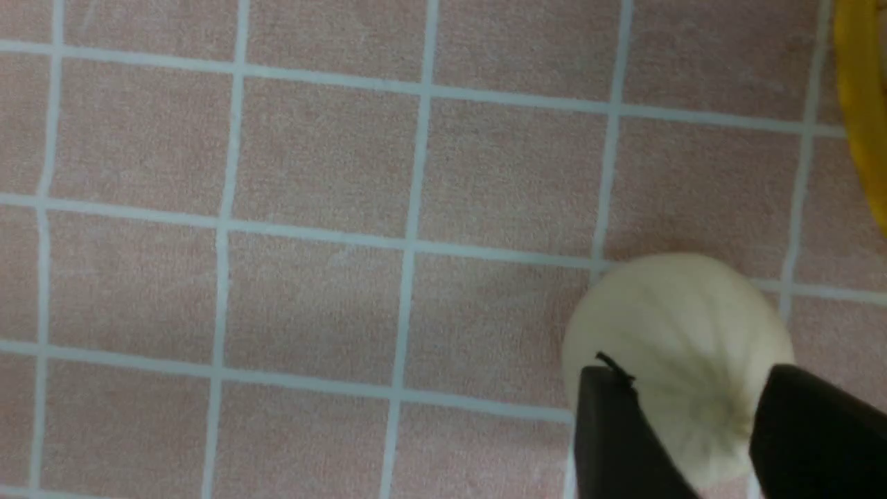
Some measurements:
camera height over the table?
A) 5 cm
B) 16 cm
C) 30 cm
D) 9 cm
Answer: B
